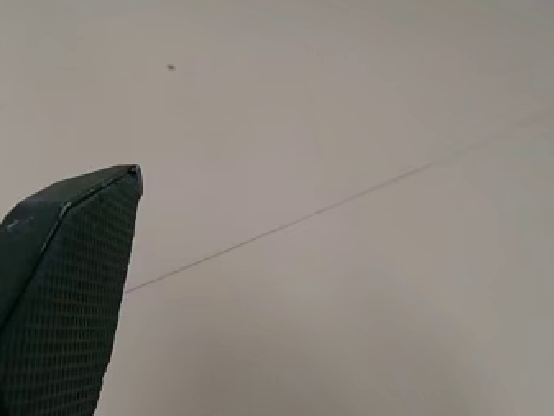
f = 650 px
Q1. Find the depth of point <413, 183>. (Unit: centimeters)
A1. Approx. 33.8 cm.

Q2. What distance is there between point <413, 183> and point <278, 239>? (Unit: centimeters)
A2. Approx. 8.4 cm.

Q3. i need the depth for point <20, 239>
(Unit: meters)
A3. Approx. 0.073 m.

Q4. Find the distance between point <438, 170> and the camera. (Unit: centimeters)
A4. Approx. 34.8 cm.

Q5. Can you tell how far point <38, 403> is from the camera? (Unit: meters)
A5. Approx. 0.069 m.

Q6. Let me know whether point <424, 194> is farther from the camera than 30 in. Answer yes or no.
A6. No.

